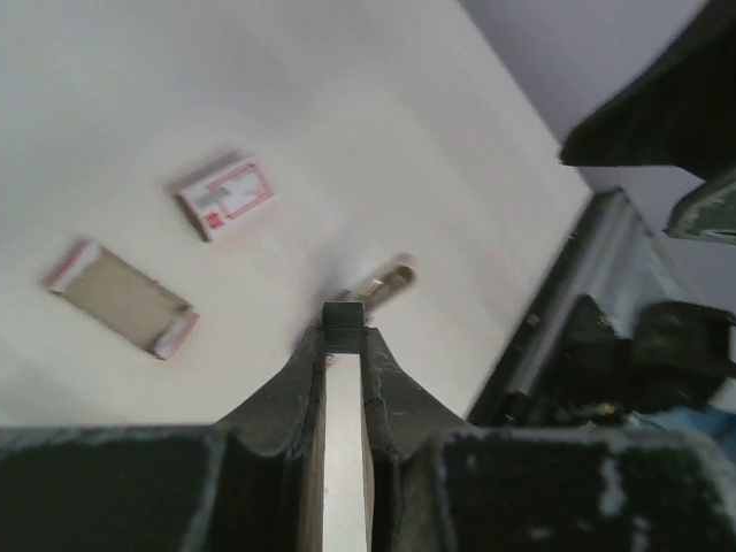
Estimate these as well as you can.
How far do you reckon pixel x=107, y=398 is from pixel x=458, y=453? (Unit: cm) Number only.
30.1
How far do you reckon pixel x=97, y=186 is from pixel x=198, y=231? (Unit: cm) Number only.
6.8
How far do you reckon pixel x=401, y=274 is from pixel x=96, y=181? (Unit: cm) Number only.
20.9
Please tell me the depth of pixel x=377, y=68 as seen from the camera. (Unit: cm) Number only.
48.2
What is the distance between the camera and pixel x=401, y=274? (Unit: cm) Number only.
34.8
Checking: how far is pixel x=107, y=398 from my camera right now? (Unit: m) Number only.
0.282
